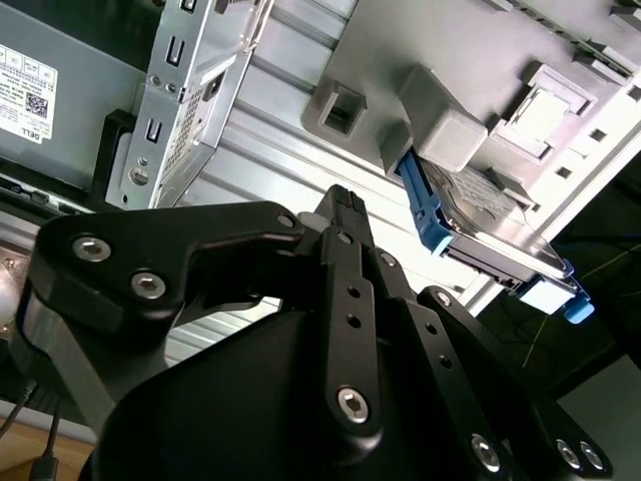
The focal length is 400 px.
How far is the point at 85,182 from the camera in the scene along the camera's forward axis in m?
0.214

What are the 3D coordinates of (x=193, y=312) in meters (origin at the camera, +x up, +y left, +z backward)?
(-0.018, 0.030, -0.095)

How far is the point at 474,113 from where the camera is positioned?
0.331 meters

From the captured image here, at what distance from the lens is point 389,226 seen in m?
0.406

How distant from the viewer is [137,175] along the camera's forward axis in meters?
0.196

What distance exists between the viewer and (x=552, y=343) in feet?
5.269

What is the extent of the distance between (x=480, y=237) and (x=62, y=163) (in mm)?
235

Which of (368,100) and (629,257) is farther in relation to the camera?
(629,257)

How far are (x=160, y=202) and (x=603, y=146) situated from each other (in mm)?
374

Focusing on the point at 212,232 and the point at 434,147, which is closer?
the point at 212,232

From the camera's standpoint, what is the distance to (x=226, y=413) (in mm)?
62

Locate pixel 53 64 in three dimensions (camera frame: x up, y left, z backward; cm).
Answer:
(8.1, 12.4, -18.3)

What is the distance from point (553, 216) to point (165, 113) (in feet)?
1.219

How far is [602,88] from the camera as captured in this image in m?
0.314

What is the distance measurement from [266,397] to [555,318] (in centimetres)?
175.9

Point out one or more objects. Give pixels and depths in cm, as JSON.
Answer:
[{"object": "disk", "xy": [486, 225], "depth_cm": 24.1}, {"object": "grey stand", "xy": [421, 51], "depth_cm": 31.0}]

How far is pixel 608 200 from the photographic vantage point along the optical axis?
1.235 meters

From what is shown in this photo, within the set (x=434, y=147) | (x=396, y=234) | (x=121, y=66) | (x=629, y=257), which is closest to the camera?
(x=121, y=66)
